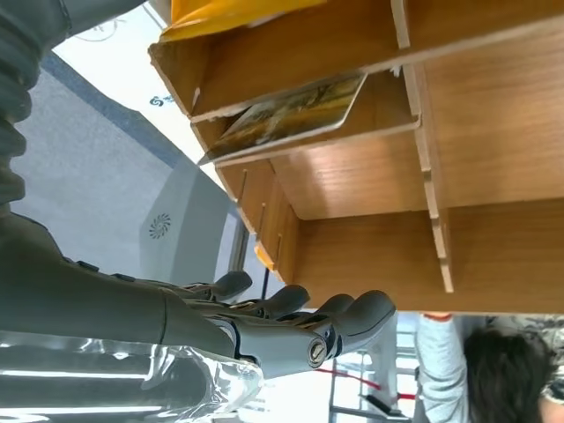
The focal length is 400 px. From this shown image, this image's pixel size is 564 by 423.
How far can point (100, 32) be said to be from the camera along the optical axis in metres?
0.219

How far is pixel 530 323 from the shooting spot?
2.747ft

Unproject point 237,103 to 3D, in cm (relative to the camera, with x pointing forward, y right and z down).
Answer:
(16.6, -1.9, -4.6)

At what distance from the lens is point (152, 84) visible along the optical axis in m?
0.242

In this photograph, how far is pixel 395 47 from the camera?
133mm

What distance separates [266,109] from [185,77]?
0.174 ft

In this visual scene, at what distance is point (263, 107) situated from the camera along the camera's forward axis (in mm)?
156

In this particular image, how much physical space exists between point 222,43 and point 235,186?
0.241 ft

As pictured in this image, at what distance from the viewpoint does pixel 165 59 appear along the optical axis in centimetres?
16.9

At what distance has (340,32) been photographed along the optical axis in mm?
155

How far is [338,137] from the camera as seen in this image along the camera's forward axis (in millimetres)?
160

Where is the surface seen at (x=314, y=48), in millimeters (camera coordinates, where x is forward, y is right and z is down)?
(158, 13, -66)

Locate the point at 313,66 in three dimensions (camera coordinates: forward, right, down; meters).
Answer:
(0.152, 0.012, -0.056)

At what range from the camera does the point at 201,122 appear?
0.183 m
